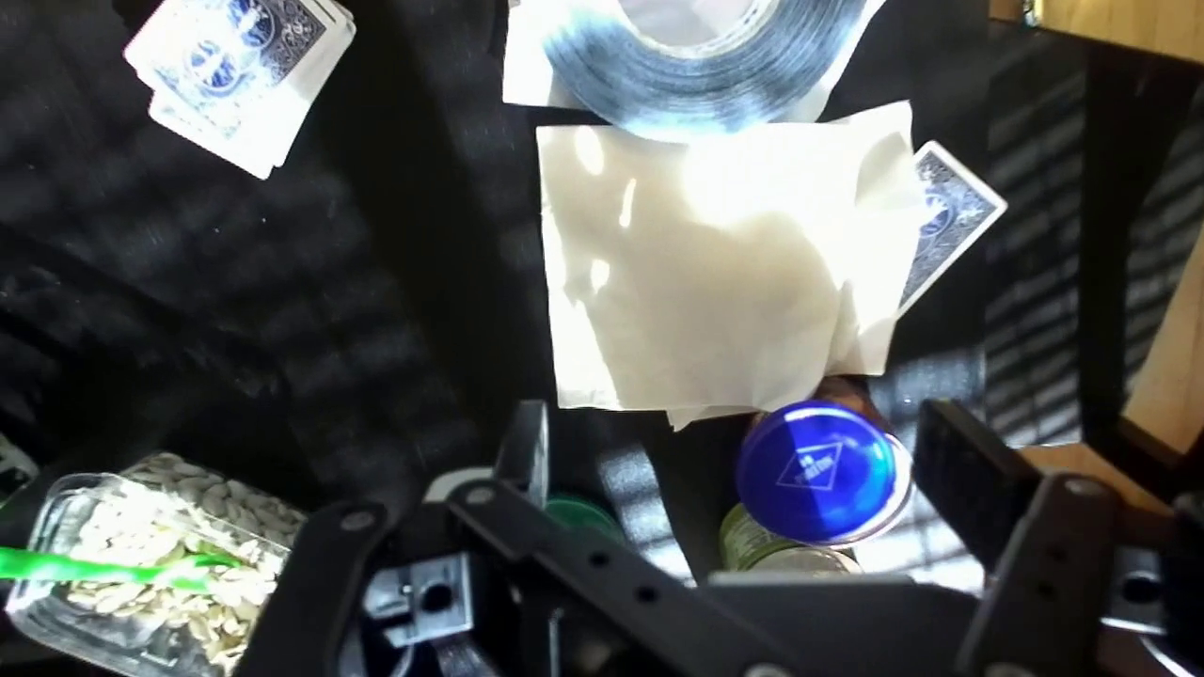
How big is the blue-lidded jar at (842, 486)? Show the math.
True size: about 10.7 cm
Edges: (745, 438), (899, 515)
Size in the image = sqrt((899 - 745)^2 + (515 - 438)^2) = 172 px
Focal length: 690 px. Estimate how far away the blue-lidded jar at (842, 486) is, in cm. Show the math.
Depth = focal length * true size / size in the image = 690 * 10.7 / 172 = 42.9 cm
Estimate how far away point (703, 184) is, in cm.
37.7
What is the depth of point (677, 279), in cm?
40.1
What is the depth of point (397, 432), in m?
0.451
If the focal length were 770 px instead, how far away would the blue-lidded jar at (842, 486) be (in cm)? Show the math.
Depth = focal length * true size / size in the image = 770 * 10.7 / 172 = 47.9 cm
